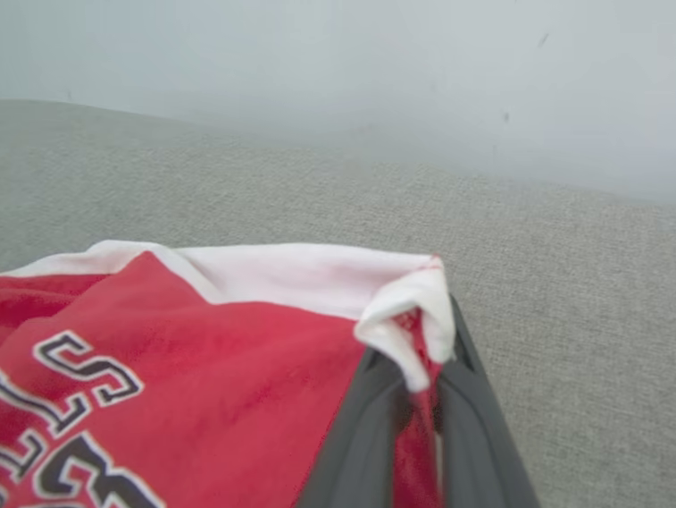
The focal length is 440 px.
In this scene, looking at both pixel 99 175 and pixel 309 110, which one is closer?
pixel 99 175

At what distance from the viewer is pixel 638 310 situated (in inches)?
7.07

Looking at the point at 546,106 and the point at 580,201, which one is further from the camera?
the point at 546,106

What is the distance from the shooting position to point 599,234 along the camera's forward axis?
0.220 metres

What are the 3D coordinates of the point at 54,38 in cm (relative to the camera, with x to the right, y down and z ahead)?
(-43.1, -33.3, 74.0)

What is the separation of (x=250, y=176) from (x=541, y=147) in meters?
0.365

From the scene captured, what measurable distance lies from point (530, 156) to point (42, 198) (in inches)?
18.63

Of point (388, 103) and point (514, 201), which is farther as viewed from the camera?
point (388, 103)

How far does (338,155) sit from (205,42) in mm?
392

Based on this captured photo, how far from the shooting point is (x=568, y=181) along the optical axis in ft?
1.664

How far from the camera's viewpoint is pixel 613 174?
1.552 ft

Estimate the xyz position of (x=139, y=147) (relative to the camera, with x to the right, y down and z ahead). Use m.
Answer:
(-0.144, -0.079, 0.353)

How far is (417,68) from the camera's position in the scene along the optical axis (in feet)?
1.621

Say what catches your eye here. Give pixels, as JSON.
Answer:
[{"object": "cloth", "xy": [124, 365]}]

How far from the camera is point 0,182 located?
13.07 inches

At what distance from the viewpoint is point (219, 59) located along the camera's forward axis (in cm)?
62.1

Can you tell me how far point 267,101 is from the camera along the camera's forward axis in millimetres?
639

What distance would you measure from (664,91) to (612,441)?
0.405 metres
